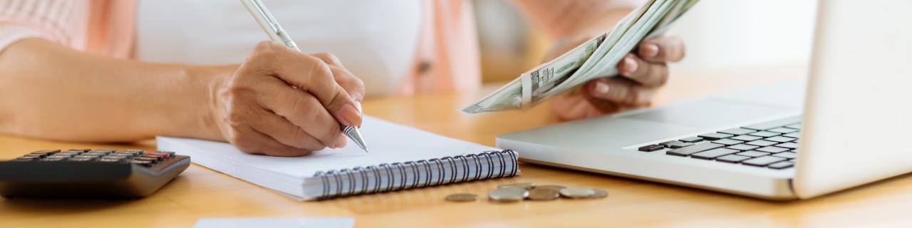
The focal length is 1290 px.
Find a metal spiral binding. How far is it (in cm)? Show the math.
Pixel: (412, 168)
Edge pixels: (323, 184), (516, 162)
Size in pixels = √((516 − 323)² + (184 − 162)²) = 194 px
Physical size ≈ 12.0 cm
Distance from the camera = focal length × physical size ÷ size in pixels = 1290 × 12.0 ÷ 194 = 79.8 cm
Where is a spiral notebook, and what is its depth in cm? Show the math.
Pixel: (357, 165)
Edge pixels: (159, 149), (515, 162)
Size in pixels = √((515 − 159)² + (162 − 149)²) = 356 px
Physical size ≈ 22.9 cm
Distance from the camera = focal length × physical size ÷ size in pixels = 1290 × 22.9 ÷ 356 = 83.0 cm
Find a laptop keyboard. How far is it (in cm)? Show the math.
Pixel: (741, 144)
Edge pixels: (638, 149), (797, 142)
Size in pixels = √((797 − 638)² + (149 − 142)²) = 159 px
Physical size ≈ 10.2 cm
Distance from the camera = focal length × physical size ÷ size in pixels = 1290 × 10.2 ÷ 159 = 82.8 cm
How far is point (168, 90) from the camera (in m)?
1.00
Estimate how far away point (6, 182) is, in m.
0.76
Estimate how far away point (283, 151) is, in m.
0.87
